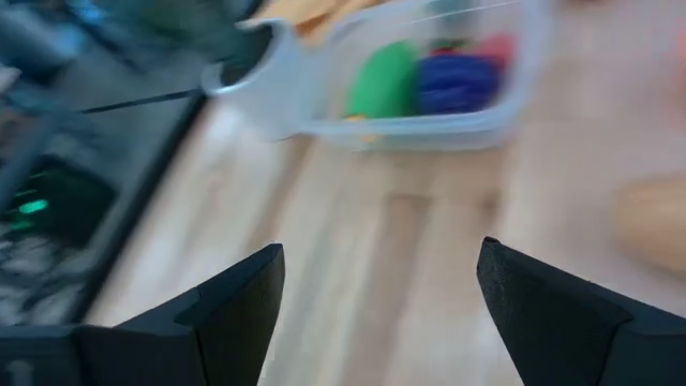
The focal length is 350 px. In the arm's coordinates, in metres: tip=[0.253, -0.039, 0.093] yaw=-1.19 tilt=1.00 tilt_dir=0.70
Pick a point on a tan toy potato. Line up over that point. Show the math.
Tan toy potato: pixel (651, 199)
Where the gripper would land: (453, 329)
Offset right in the image ≈ 0.099 m
Offset up in the image ≈ 0.038 m
Image right, in the arm's axes = (cos(yaw), sin(yaw)) = (cos(-1.19), sin(-1.19)) = (0.372, -0.928)
Image up, in the arm's axes = (-sin(yaw), cos(yaw)) = (0.928, 0.372)
Move = offset right · image right + offset up · image up = 0.099 · (0.372, -0.928) + 0.038 · (0.928, 0.372) = (0.072, -0.078) m
Target = tip + move = (0.253, -0.039) + (0.072, -0.078) = (0.325, -0.117) m
Distance to move = √(0.072² + (-0.078)²) = 0.106 m
Lined up before the move (within 0.02 m)? 0.106 ≥ 0.02, so no
